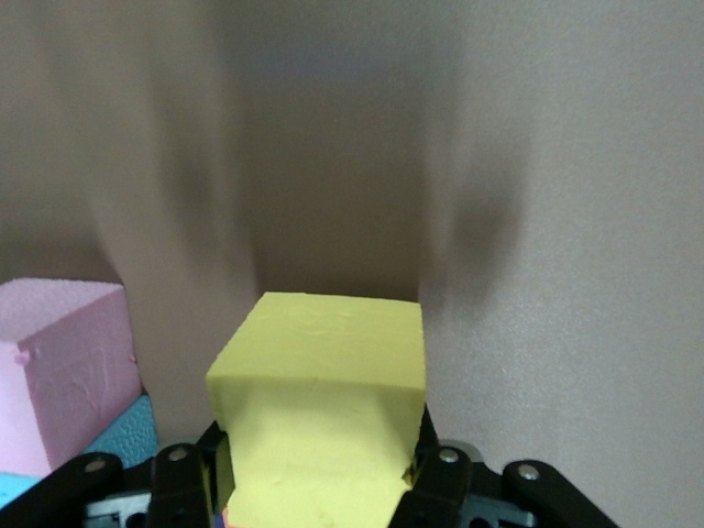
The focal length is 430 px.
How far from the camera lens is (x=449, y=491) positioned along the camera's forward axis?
0.314ft

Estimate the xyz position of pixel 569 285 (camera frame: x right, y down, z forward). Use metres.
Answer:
(0.081, 0.006, 0.161)

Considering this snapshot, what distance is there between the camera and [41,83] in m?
0.182

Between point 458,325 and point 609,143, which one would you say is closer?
point 609,143

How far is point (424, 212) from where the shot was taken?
16.5cm

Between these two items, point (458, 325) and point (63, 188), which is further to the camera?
point (63, 188)

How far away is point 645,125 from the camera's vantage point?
14.0 cm

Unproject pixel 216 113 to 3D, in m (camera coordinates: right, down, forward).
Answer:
(-0.056, -0.062, 0.170)

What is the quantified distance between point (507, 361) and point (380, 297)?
59 millimetres

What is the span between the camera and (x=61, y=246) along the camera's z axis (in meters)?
0.207

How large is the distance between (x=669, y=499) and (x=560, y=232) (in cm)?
12.7

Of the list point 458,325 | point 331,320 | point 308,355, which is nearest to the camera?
point 308,355

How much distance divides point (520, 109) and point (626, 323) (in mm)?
90

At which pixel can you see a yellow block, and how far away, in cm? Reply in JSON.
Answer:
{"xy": [325, 411], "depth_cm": 12.0}

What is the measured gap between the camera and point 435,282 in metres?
0.172

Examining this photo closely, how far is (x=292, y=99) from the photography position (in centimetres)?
16.2

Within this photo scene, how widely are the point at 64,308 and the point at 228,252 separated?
0.073m

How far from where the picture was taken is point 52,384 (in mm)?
169
